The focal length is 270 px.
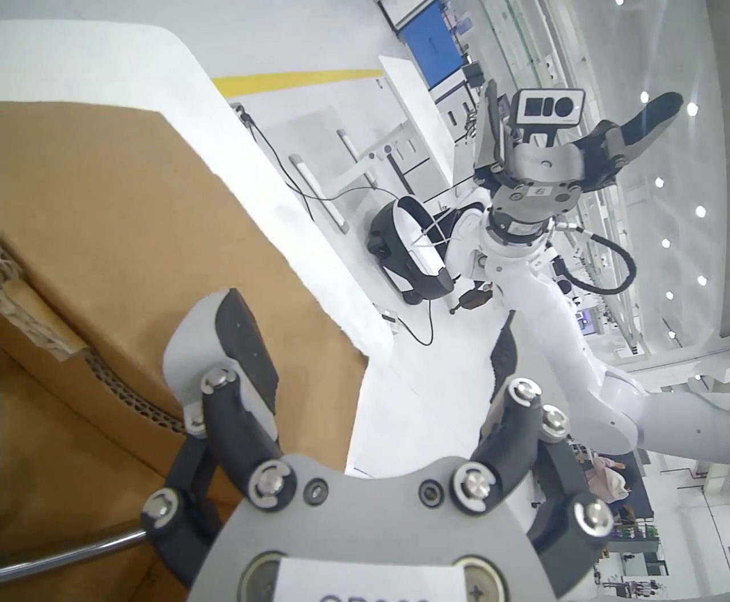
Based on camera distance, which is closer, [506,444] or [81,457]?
[506,444]

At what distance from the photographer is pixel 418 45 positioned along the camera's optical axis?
4227 millimetres

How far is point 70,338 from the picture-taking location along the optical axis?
3.51 inches

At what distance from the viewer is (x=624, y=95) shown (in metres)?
4.48

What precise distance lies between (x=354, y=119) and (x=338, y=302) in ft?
8.31

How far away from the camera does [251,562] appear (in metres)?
0.05

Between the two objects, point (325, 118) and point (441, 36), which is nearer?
point (325, 118)

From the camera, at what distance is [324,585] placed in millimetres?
44

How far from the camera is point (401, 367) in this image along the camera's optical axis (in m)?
1.74

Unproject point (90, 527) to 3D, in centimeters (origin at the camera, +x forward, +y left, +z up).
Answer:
(15.6, 18.3, -14.7)

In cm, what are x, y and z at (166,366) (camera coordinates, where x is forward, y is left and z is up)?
(8.0, 6.2, -2.0)

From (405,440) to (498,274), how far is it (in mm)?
1480

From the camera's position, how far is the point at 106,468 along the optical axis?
0.17 m

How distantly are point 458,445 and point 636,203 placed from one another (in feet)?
18.48

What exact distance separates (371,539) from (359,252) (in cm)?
176.3

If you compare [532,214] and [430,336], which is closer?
[532,214]

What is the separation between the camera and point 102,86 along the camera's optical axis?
9.69 inches
